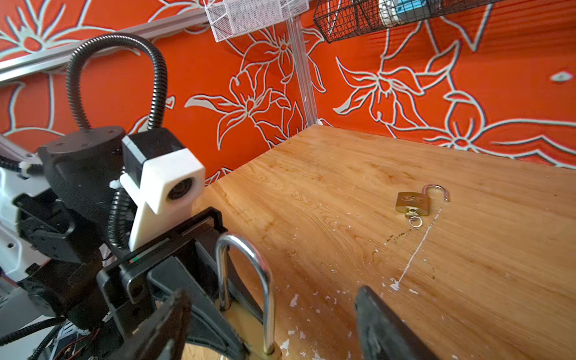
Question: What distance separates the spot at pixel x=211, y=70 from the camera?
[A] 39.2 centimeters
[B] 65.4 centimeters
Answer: B

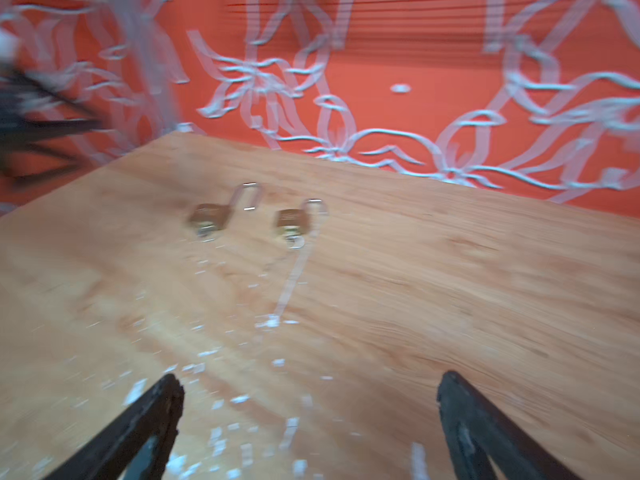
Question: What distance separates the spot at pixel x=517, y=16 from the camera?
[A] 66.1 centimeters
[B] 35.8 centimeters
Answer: B

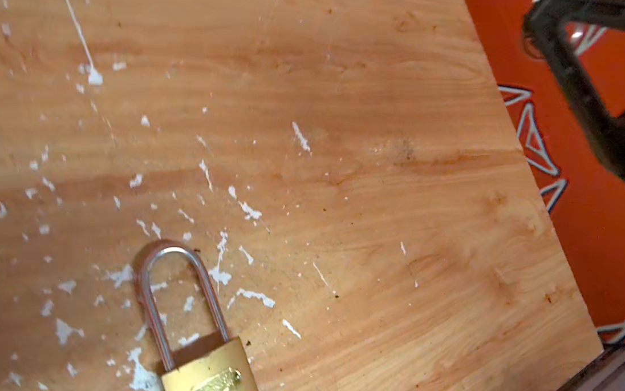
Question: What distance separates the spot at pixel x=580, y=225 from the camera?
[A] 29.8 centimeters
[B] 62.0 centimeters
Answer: B

